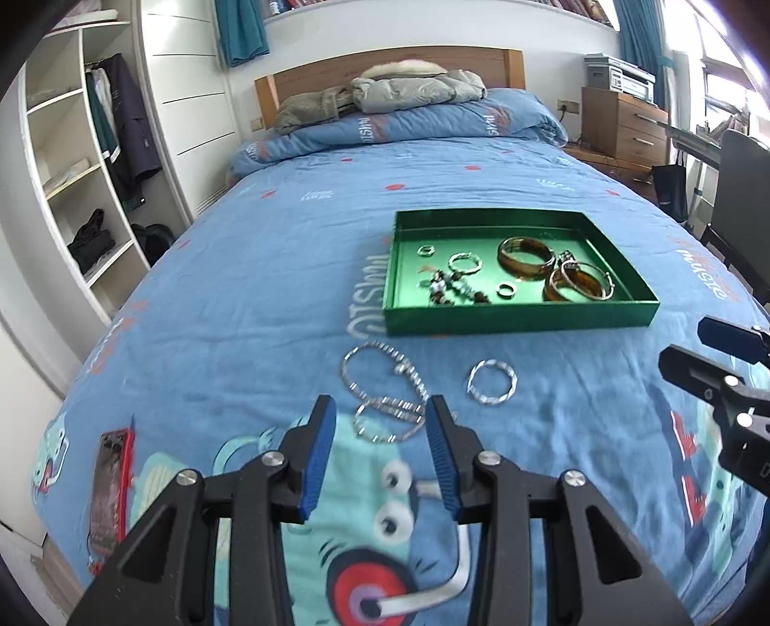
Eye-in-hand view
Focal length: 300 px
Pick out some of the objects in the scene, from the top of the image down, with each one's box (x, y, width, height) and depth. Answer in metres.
- grey jacket: [350, 70, 137, 44]; 0.954 m
- blue pillow: [230, 88, 337, 93]; 0.956 m
- green tray: [383, 208, 276, 128]; 0.401 m
- brown bangle: [498, 237, 58, 41]; 0.317 m
- brown bangle: [543, 267, 63, 34]; 0.280 m
- silver ring: [496, 281, 21, 19]; 0.300 m
- silver chain necklace: [340, 340, 88, 103]; 0.220 m
- silver ring: [353, 399, 71, 45]; 0.215 m

